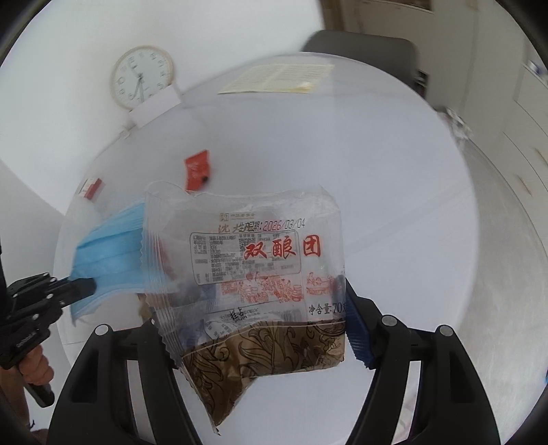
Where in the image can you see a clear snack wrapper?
(260, 253)

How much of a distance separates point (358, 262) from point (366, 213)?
0.069m

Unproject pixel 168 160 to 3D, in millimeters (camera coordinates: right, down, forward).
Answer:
(-251, -155, 444)

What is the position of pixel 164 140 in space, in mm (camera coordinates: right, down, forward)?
(-308, -242, 506)

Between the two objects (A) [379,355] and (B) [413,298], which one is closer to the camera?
(A) [379,355]

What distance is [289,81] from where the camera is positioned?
0.485m

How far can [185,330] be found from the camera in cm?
6.8

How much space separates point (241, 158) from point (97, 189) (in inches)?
21.83

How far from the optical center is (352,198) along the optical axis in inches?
11.03

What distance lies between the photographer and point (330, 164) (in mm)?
317

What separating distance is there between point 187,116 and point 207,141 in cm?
19.7

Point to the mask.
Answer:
(109,249)

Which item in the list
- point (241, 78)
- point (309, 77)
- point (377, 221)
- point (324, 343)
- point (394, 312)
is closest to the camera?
point (324, 343)

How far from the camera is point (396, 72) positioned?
0.469m

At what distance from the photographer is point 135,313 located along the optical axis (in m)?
0.279

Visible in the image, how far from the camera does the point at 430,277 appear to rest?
202 mm

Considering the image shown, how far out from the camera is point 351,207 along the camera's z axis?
0.273 meters

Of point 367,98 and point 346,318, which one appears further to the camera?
point 367,98

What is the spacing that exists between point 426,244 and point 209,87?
0.782 meters
